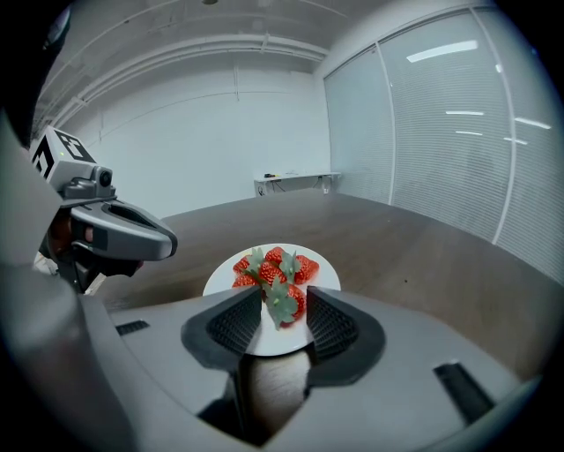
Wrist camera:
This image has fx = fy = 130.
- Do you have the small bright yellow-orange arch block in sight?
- No.
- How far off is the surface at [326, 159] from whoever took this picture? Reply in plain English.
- Estimated at 2.07m.
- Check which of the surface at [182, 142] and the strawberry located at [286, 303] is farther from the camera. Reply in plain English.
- The surface at [182, 142], by depth.
